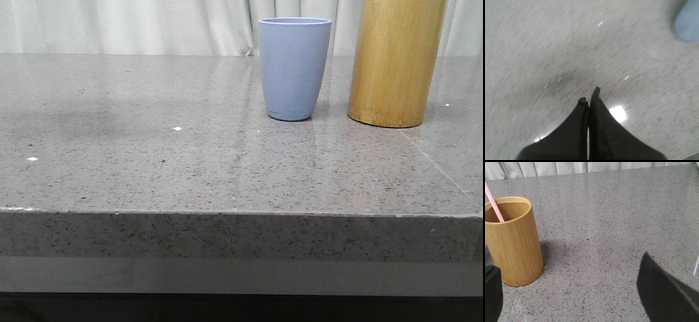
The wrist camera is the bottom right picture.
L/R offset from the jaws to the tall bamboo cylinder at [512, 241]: left: 3 in
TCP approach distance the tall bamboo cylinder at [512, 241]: 7 in
